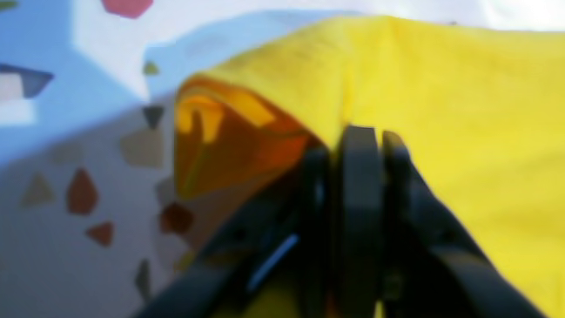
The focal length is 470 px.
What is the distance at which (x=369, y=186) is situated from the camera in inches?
3.67

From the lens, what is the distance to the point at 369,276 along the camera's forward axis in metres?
0.092

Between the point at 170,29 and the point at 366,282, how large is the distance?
0.091 m

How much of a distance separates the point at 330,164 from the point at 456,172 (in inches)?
2.48

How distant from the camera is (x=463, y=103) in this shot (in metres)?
0.151

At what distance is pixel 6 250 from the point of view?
0.129 meters

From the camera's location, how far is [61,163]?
13.3 cm

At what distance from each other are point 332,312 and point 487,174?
80 millimetres

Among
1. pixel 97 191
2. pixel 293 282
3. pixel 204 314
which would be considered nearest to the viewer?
pixel 204 314

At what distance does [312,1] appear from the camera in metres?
0.151

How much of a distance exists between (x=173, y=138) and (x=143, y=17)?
33mm

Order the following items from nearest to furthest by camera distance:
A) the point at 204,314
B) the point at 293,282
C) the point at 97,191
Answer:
1. the point at 204,314
2. the point at 293,282
3. the point at 97,191

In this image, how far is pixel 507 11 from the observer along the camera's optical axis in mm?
166

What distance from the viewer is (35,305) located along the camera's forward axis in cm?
13.0

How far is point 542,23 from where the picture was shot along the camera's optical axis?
0.552ft

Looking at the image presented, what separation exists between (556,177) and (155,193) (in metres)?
0.133

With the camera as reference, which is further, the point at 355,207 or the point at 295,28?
the point at 295,28

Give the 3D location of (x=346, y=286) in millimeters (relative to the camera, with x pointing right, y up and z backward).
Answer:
(13, -26, -93)

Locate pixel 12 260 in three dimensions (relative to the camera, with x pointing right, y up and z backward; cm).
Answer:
(-6.8, -2.6, -13.0)

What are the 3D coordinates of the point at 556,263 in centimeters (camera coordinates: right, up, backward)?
(9.9, -3.7, -15.6)

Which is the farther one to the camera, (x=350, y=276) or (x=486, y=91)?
(x=486, y=91)
